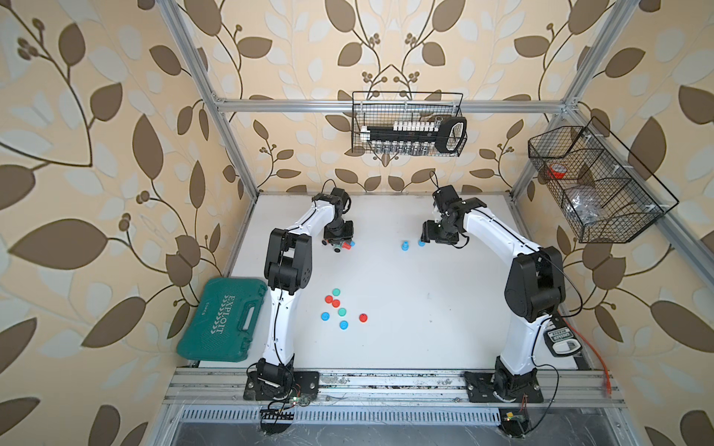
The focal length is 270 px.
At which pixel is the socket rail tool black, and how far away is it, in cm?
(446, 135), 85.1 cm
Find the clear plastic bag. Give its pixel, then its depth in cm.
(588, 213), 72.3 cm
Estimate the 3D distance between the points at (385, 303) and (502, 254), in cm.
45.4
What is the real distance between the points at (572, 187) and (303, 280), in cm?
71.0
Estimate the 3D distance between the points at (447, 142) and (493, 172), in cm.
41.8
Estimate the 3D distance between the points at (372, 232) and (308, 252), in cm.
50.6
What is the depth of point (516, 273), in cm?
51.6
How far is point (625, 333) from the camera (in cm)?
74.3
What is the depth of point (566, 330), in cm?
83.9
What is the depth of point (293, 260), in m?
0.603
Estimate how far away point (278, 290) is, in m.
0.622
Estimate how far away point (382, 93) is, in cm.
91.5
